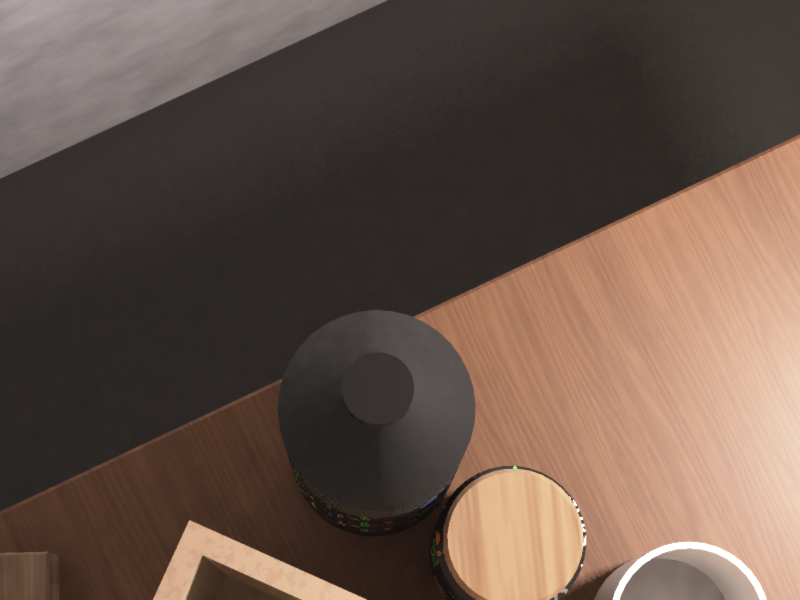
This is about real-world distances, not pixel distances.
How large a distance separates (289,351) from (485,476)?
2.587 ft

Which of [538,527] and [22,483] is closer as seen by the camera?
[538,527]

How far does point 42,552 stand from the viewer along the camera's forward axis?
1.320m

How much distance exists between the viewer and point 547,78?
2.040 meters

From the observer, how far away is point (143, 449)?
137.7 cm

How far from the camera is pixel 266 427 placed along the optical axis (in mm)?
1379

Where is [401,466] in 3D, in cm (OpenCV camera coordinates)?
(0.1, 7.2, 111.8)

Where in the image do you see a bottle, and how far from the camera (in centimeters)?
[375,420], 106.8 centimeters

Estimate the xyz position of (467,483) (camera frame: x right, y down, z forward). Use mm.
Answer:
(32, 88, 1245)

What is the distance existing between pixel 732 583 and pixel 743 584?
3.0cm

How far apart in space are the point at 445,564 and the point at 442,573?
0.039 ft

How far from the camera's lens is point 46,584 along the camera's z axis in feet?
4.321

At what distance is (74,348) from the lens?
2.003 meters

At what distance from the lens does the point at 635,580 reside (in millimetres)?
1366

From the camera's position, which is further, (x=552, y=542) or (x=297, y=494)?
(x=297, y=494)

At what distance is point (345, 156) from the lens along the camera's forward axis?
79.85 inches

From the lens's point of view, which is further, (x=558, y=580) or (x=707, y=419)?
(x=707, y=419)

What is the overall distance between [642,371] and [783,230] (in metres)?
0.109
